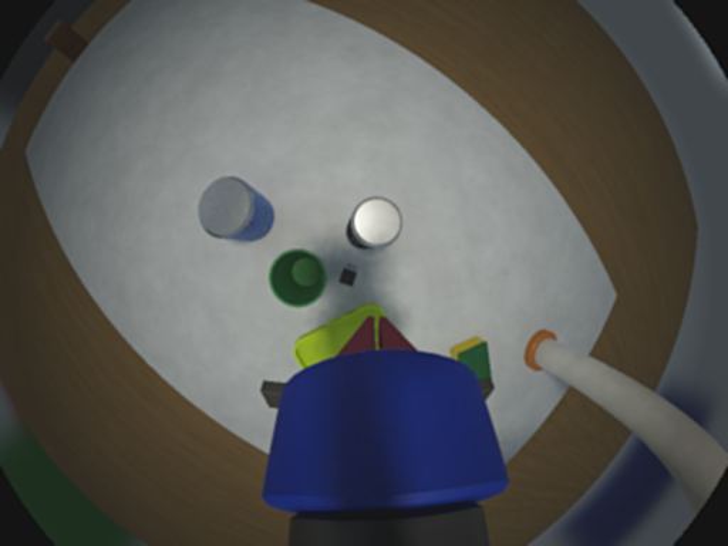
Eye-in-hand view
farther from lens, the cup seen at (x=297, y=277) or the can seen at (x=374, y=223): The cup.
direct distance the sponge seen at (x=474, y=356)–the can seen at (x=374, y=223): 28.7 centimetres.
farther one between the surface at (x=444, y=51) and the sponge seen at (x=474, y=356): The surface at (x=444, y=51).
the plug seen at (x=349, y=275) → the surface at (x=253, y=179) length: 21.2 centimetres.
Euclidean the surface at (x=637, y=246)–the cup seen at (x=297, y=277): 252.4 centimetres.
the surface at (x=309, y=51) distance from the surface at (x=211, y=114): 21.3 centimetres.
sensor-to-plug seen at (x=349, y=275) distance: 37.7 centimetres.
